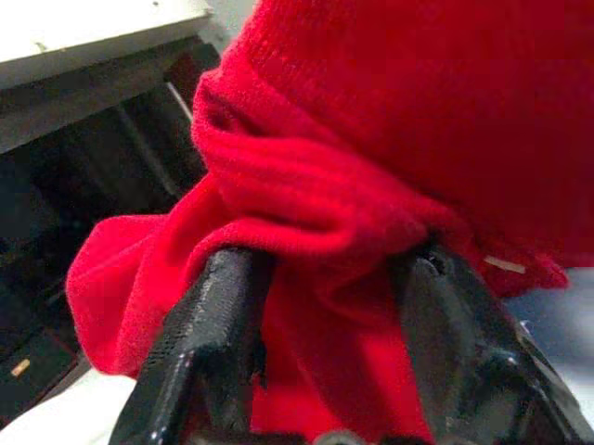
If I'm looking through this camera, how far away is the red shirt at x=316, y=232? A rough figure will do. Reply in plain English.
The distance between the camera and the red shirt at x=316, y=232 comes out to 3 in.

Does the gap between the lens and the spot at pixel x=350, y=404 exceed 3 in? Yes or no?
yes

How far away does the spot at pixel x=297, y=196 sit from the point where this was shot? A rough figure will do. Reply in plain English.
The picture puts the spot at pixel x=297, y=196 at a depth of 3 in.

